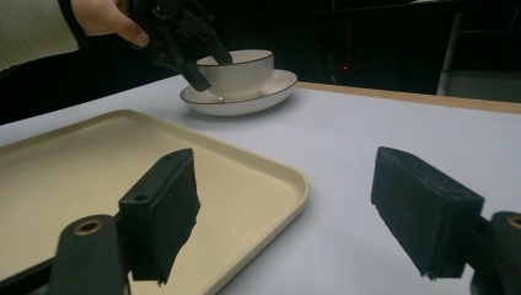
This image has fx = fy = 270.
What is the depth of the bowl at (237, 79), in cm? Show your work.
True size ≈ 9.1 cm
Edges: (209, 81), (272, 68)
Size in pixels = √((272 − 209)² + (81 − 68)²) = 64 px
Distance from the camera = focal length × true size / size in pixels = 270 × 9.1 / 64 = 38.4 cm
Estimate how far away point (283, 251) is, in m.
0.17
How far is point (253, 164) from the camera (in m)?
0.24
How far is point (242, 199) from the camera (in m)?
0.21
